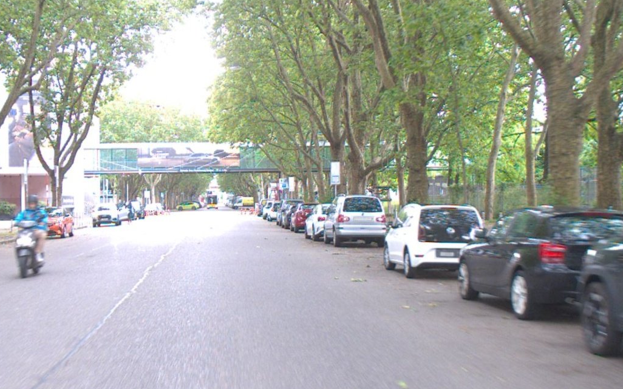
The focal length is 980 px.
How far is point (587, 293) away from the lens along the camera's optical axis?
10.4m

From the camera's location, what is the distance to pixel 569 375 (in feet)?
28.4

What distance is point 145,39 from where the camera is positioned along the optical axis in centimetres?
6978

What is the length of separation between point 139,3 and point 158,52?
4.00 metres

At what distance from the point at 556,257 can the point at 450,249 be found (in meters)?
7.14

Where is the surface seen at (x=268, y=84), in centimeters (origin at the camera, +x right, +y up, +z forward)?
(-338, 817, 7605)

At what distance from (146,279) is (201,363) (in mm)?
9581

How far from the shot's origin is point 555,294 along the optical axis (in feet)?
40.9

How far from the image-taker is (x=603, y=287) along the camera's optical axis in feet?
32.6

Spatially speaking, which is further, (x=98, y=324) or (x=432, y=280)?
(x=432, y=280)

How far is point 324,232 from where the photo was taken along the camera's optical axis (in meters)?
38.7

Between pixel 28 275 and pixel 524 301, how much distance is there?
36.6 ft

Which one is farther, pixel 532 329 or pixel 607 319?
pixel 532 329

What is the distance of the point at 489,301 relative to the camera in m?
15.0

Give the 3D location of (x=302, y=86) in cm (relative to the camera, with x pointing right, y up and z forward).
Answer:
(-71, 765, 7295)

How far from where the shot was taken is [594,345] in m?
10.1

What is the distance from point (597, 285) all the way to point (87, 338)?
536 centimetres

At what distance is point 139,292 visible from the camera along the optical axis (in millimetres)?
15721

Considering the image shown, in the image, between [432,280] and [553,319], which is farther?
[432,280]

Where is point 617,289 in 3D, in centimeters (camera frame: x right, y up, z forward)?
(293, -87, 963)

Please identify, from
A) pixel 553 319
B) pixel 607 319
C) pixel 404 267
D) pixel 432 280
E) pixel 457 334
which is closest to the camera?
pixel 607 319

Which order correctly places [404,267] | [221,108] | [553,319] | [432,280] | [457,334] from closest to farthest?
[457,334] < [553,319] < [432,280] < [404,267] < [221,108]

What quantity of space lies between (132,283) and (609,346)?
9.98 meters
